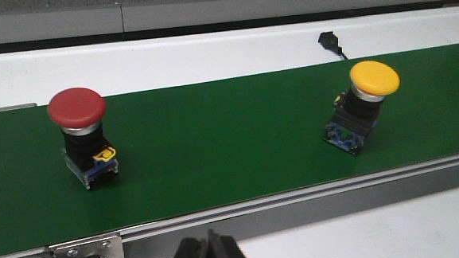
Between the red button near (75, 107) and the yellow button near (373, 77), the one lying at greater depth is the yellow button.
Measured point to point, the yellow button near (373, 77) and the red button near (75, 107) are 22.5 cm apart.
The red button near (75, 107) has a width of 3.7 cm.
